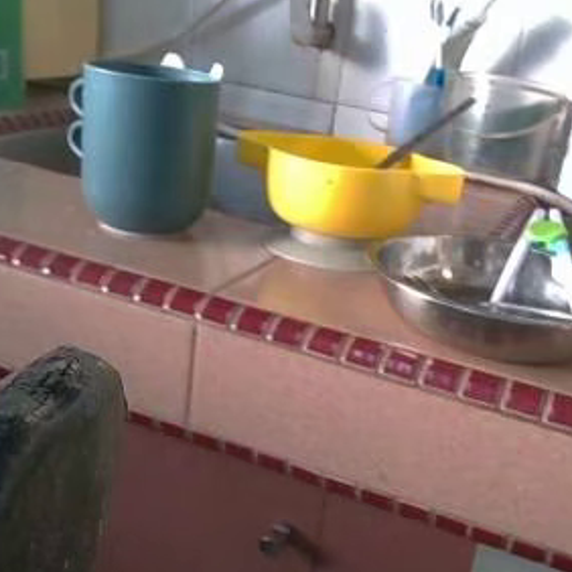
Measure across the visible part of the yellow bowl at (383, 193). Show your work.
Real size ≈ 11.4 cm
Endpoints: (267, 177), (452, 203)
Size in pixels = √((452 − 267)² + (203 − 177)²) = 187 px
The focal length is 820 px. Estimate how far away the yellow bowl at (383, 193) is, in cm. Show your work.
Depth = focal length × real size / size in pixels = 820 × 11.4 / 187 = 50.0 cm
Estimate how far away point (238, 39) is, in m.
0.952
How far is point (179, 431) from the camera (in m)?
0.443
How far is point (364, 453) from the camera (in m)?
0.404
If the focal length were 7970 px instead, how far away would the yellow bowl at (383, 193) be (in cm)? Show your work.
Depth = focal length × real size / size in pixels = 7970 × 11.4 / 187 = 485.9 cm
